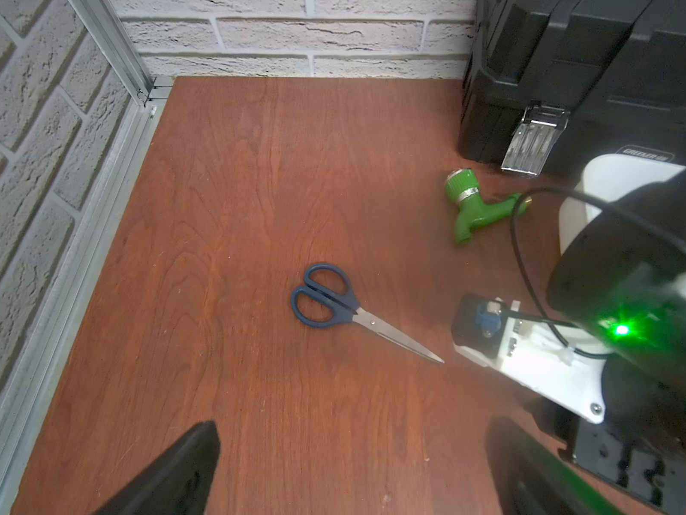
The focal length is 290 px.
how far is it the spot at x=119, y=32 to the spot at x=149, y=259
Measure in m. No need to be exact. Answer in a sentence. -> The segment joining the spot at x=119, y=32 and the spot at x=149, y=259 has a length of 0.36 m.
What is the distance between the spot at x=681, y=354 and the spot at x=386, y=375, measured point to point (m)? No need to be exact. Answer in a sentence. -> The Euclidean distance from the spot at x=681, y=354 to the spot at x=386, y=375 measures 0.21 m.
please estimate depth for the spot at x=386, y=375
Measure in m. No need to be exact. Answer in a sentence. -> The z-distance from the camera to the spot at x=386, y=375 is 0.28 m.
distance camera the spot at x=358, y=95
Measure in m. No need to be exact. Answer in a sentence. -> Seen from the camera, the spot at x=358, y=95 lies at a depth of 0.46 m.
